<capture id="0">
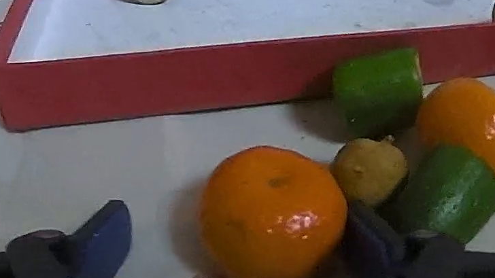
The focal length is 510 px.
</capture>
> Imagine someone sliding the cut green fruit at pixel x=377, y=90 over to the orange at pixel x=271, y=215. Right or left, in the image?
Left
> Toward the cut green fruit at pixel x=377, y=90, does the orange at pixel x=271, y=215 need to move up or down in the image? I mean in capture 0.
Up
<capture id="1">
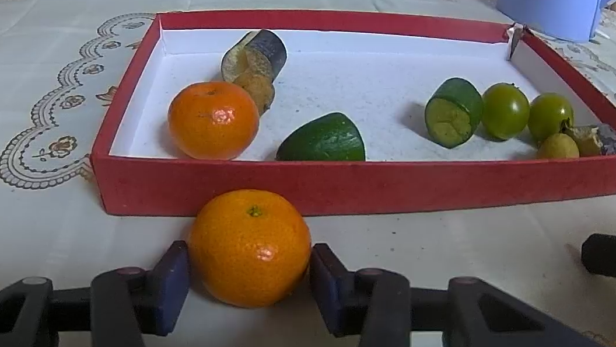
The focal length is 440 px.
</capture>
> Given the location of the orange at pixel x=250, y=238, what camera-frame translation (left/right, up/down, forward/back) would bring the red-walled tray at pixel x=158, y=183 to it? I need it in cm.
3.8 cm to the right, 1.3 cm down, 4.4 cm back
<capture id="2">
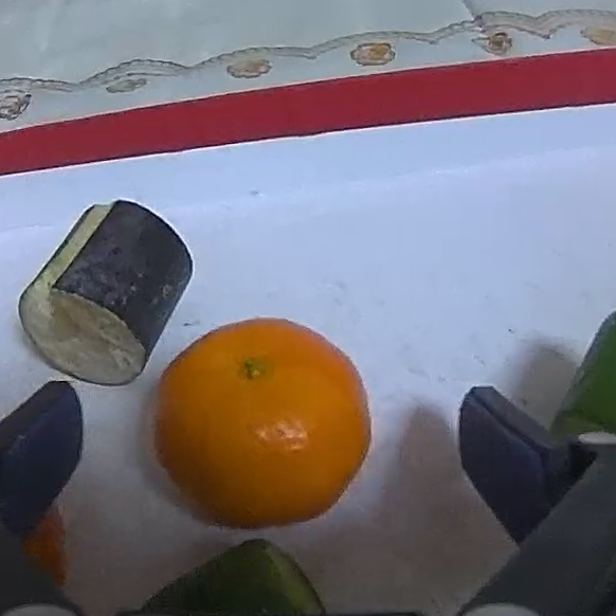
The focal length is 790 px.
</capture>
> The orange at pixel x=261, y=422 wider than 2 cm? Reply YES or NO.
YES
